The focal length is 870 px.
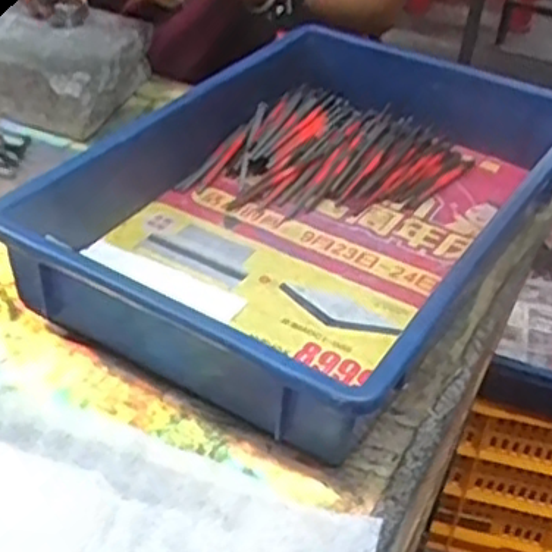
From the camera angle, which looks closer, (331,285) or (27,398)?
(27,398)

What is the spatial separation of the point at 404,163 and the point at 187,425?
0.351m

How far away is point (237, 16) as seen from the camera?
94.0 cm

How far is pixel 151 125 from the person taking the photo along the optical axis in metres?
0.674

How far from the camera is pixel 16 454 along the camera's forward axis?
495 mm

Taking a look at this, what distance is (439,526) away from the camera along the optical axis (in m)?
1.108

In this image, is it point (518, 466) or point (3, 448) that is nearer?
point (3, 448)

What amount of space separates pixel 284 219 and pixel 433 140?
201mm

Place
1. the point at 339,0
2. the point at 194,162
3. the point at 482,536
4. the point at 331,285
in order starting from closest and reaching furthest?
the point at 331,285 → the point at 194,162 → the point at 339,0 → the point at 482,536

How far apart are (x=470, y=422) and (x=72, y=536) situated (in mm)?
639

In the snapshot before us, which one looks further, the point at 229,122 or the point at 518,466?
the point at 518,466

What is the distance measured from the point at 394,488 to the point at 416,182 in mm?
344

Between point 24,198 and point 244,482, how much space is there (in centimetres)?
24.1

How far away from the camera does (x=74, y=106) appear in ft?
2.543

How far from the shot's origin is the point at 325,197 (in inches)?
28.90

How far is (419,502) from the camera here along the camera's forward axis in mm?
495

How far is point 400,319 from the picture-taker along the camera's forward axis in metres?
0.606

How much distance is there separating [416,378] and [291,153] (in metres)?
0.255

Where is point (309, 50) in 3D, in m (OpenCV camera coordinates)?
(0.032, -0.219, 0.869)

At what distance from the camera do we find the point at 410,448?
1.663 feet

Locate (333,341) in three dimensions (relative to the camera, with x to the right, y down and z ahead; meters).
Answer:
(0.039, 0.044, 0.590)

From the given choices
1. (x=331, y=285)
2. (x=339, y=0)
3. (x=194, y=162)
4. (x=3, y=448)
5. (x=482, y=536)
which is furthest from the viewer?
(x=482, y=536)

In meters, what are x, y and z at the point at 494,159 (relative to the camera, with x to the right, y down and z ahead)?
(0.199, -0.106, 0.808)
